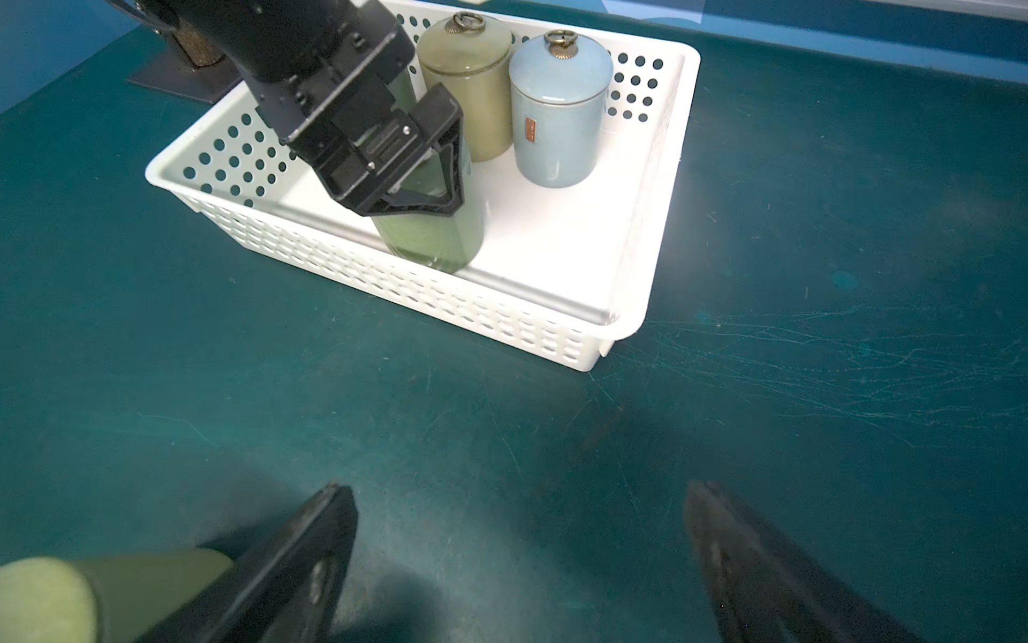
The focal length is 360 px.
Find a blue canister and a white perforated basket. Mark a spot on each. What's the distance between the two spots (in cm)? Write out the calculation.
Blue canister: pixel (562, 65), depth ≈ 26.8 cm
White perforated basket: pixel (551, 291), depth ≈ 29.1 cm
Offset in the image plane ≈ 15.5 cm
Depth offset = 29.1 − 26.8 = 2.3 cm
Total distance = √(offset in the image plane² + depth offset²) = √(15.5² + 2.3²) = 15.7 cm
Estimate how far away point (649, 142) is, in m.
0.351
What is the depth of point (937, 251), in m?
0.298
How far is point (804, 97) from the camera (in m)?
0.390
